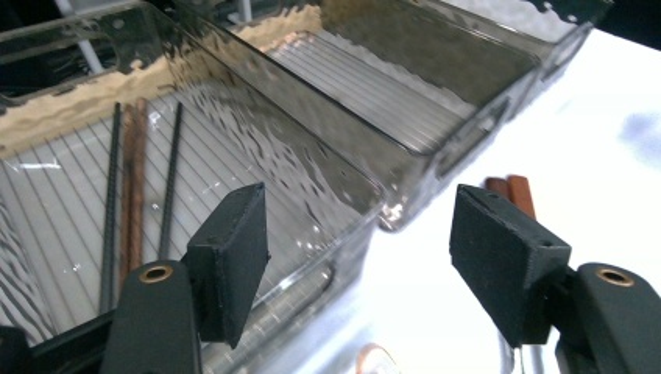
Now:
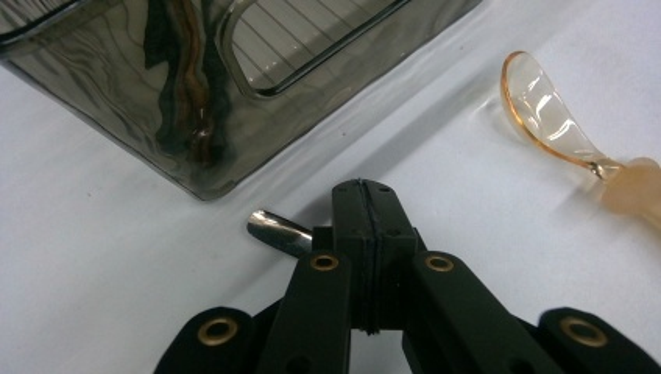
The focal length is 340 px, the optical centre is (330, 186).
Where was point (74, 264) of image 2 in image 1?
out of view
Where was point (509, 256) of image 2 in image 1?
out of view
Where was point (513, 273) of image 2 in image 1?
out of view
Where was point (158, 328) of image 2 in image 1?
out of view
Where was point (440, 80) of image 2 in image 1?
[324, 348]
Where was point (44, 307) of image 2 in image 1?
out of view
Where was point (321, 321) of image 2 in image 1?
on the gripper
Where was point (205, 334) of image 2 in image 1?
on the gripper
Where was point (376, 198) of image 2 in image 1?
on the gripper
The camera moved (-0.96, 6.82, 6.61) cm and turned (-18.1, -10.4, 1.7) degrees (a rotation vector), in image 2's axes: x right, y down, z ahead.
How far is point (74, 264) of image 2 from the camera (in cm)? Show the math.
In image 1: out of view, so can't triangulate
Estimated depth ≈ 12.1 cm
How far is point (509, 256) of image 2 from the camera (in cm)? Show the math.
In image 1: out of view, so can't triangulate
Estimated depth ≈ 10.7 cm
